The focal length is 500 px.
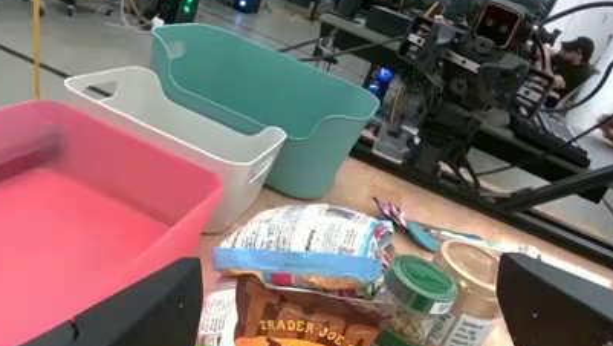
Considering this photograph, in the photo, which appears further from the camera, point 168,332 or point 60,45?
point 60,45

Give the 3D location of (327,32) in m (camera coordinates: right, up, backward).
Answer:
(0.051, 0.341, -1.220)

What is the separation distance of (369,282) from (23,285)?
0.230 metres

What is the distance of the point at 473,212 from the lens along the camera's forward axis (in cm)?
75.5

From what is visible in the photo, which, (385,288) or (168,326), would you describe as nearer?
(168,326)

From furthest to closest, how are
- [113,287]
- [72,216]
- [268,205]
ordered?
1. [268,205]
2. [72,216]
3. [113,287]

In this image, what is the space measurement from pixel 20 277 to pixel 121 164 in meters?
0.133

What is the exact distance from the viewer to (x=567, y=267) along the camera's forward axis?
0.686 meters

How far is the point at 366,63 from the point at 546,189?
0.600 metres

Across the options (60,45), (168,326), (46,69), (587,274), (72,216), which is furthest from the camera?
(60,45)

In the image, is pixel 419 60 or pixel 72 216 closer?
pixel 72 216

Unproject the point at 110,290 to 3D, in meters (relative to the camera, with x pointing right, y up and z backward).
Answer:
(-0.108, -0.065, -0.269)

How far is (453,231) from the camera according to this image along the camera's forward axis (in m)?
0.661

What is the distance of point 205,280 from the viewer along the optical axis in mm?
395

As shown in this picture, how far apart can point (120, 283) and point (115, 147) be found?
0.612 ft

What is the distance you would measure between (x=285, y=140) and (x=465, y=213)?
338 mm

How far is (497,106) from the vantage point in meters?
0.563

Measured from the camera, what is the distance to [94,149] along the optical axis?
17.21 inches

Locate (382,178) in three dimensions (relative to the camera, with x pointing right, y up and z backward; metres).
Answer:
(0.114, -0.008, -0.749)

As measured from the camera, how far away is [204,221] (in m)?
0.385

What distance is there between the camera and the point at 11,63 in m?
2.748

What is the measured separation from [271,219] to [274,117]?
0.364 metres

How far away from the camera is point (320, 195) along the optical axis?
1.988 feet
